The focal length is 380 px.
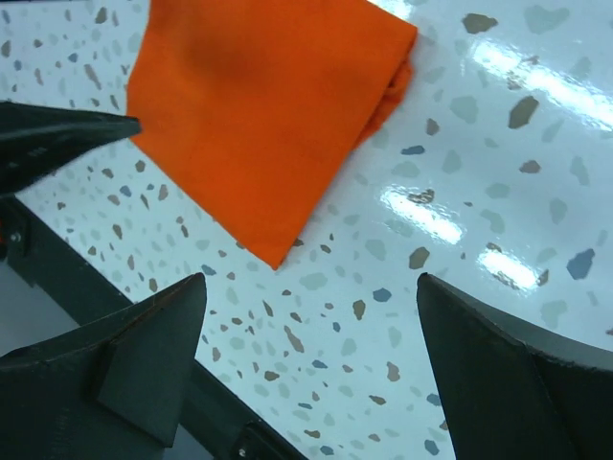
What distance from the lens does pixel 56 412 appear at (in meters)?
0.06

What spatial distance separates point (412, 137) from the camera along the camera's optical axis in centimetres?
26.4

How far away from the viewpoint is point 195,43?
0.32 m

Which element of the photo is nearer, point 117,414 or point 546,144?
point 117,414

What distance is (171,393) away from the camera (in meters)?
0.11

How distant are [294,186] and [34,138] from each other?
0.18 metres

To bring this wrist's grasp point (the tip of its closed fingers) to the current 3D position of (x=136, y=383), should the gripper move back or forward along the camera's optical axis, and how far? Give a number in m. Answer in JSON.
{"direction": "back", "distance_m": 0.058}

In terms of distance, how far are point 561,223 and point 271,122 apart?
21.9 cm

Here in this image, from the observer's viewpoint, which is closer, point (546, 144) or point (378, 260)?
point (546, 144)

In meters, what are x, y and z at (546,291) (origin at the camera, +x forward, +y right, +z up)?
(0.252, 0.157, -0.038)

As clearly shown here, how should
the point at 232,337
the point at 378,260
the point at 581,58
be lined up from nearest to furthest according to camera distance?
the point at 581,58 → the point at 378,260 → the point at 232,337

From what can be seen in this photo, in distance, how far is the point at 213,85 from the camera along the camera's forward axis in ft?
1.04

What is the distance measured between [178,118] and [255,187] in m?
0.10

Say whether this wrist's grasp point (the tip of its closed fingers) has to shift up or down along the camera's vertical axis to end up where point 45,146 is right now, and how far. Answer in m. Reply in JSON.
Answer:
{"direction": "up", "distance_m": 0.062}

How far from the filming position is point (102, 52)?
0.38m

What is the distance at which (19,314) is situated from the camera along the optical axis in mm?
630

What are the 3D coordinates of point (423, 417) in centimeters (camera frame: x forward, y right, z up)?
(32.4, 9.5, -15.7)

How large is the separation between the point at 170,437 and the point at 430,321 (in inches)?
3.66

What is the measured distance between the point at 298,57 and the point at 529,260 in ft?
0.71

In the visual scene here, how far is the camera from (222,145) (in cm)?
33.0

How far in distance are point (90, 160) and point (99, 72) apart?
10.1 cm

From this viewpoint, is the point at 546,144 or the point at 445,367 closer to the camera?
the point at 445,367

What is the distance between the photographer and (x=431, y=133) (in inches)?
10.13

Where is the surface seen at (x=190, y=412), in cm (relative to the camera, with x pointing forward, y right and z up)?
(47.6, -15.8, -22.5)

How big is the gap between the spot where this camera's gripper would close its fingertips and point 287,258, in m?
0.20

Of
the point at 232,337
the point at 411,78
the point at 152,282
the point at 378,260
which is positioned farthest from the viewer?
the point at 152,282

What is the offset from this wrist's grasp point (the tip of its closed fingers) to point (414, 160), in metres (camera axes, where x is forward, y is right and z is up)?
(0.118, 0.073, 0.071)
